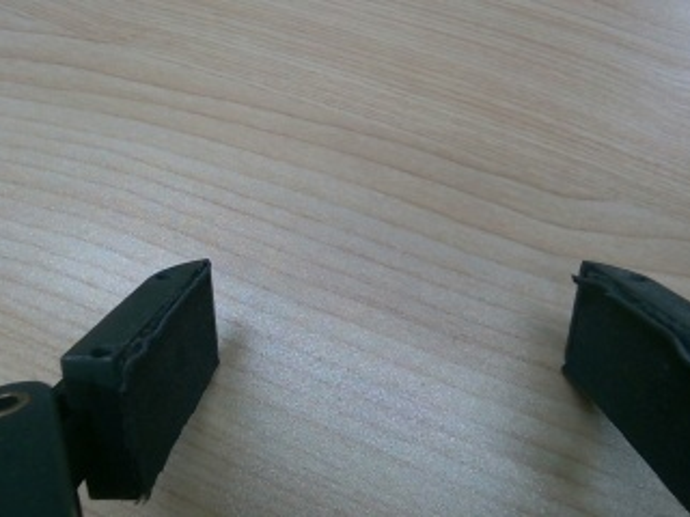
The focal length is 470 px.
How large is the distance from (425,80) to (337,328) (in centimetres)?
8.4

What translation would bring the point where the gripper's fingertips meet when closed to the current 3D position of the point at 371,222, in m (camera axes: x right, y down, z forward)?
(-0.003, -0.016, 0.008)

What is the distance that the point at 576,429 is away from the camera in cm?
9.6

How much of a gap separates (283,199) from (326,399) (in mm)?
53

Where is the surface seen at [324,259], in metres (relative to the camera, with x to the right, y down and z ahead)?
(-0.005, 0.000, 0.116)

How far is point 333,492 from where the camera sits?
9.1cm

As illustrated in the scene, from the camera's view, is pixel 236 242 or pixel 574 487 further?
pixel 236 242

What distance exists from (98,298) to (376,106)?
0.092 metres

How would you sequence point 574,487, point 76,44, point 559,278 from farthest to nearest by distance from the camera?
point 76,44 → point 559,278 → point 574,487

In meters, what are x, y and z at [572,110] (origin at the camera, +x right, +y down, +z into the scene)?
(0.067, -0.044, 0.137)

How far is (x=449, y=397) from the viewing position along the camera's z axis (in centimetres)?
9.9

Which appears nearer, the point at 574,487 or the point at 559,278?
the point at 574,487

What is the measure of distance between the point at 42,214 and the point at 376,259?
0.088m

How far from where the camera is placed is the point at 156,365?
2.65 inches

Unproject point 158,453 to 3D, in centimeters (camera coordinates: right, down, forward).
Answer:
(-2.7, 2.9, 6.9)

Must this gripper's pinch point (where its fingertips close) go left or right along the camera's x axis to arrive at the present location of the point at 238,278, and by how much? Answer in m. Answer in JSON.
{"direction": "left", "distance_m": 0.036}

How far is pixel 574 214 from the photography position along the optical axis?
0.394 ft

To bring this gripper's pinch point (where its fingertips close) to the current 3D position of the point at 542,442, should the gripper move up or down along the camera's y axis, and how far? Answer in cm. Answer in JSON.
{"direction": "down", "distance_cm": 3.1}

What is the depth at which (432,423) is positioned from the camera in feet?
0.318

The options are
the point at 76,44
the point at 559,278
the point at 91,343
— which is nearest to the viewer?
the point at 91,343

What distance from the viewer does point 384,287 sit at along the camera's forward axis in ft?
0.367

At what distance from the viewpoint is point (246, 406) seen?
0.327 feet

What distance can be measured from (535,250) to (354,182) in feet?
0.163

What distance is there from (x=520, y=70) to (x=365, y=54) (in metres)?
0.049

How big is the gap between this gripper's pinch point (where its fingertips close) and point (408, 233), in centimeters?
1.5

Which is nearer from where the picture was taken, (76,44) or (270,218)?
(270,218)

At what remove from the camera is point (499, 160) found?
0.423 feet
